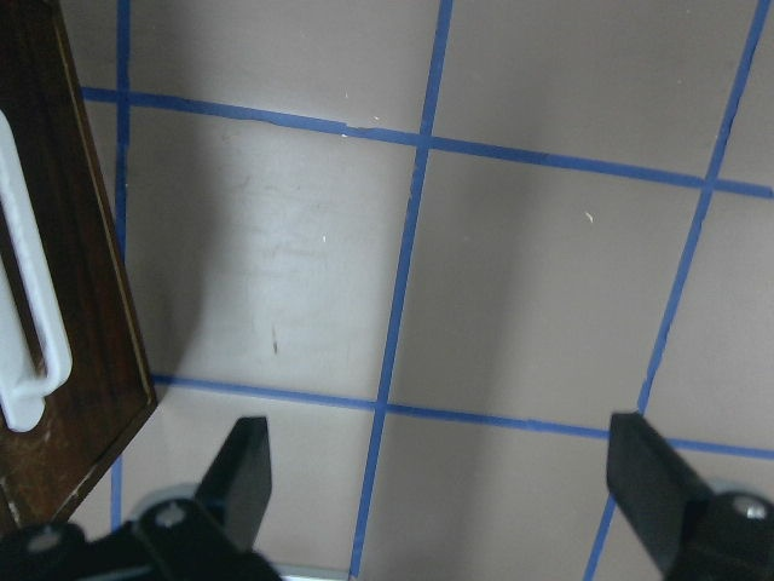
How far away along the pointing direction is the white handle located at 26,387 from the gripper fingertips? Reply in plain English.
Approximately 0.146 m.
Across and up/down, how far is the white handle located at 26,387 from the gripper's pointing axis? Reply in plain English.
The in-plane displacement from the gripper axis to the white handle located at 26,387 amounts to 0.223 m left and 0.049 m down.
